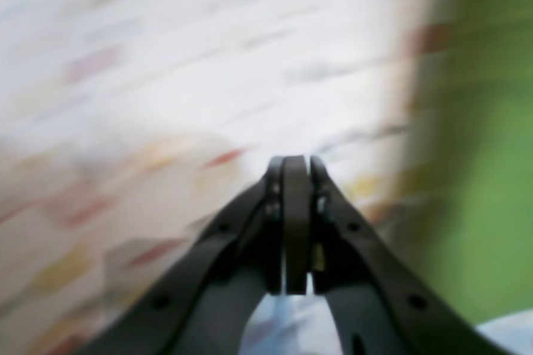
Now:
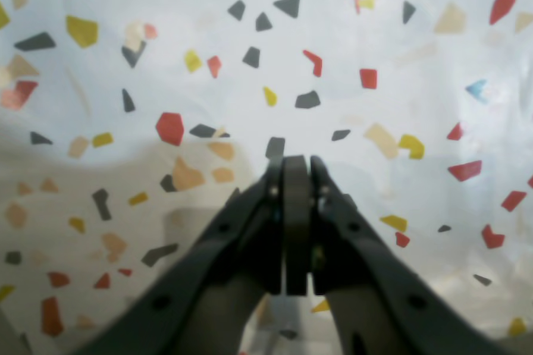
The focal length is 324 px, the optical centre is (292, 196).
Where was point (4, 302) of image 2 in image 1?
out of view
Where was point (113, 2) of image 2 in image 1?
hidden
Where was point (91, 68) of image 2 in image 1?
hidden
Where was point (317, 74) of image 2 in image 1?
hidden
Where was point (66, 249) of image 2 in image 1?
out of view
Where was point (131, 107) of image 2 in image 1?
hidden
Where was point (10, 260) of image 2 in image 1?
out of view
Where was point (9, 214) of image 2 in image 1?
out of view
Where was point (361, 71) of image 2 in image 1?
hidden
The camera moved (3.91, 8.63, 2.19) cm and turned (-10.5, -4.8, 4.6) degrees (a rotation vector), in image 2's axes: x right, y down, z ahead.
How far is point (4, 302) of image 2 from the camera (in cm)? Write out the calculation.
Match in image 1: out of view, so can't triangulate
Depth ≈ 15.7 cm
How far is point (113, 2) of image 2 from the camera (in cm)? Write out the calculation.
Match in image 1: hidden, so can't triangulate
Depth ≈ 13.0 cm
